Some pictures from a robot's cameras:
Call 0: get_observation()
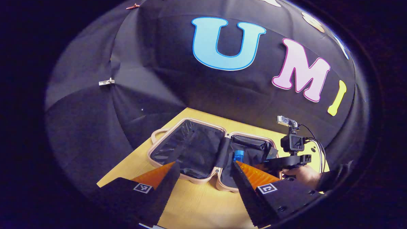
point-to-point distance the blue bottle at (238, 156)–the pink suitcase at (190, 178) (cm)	22.5
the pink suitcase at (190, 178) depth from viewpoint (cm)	26.8
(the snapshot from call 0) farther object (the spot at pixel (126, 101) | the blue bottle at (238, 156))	spot at pixel (126, 101)
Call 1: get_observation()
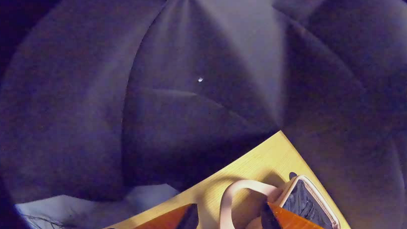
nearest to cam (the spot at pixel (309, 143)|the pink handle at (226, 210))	pink handle at (226, 210)
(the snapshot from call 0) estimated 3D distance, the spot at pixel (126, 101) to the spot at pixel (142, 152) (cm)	37.6
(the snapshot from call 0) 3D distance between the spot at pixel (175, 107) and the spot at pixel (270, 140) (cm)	61.8
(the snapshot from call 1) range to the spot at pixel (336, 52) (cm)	22.7
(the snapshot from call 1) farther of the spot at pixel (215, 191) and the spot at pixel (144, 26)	spot at pixel (144, 26)
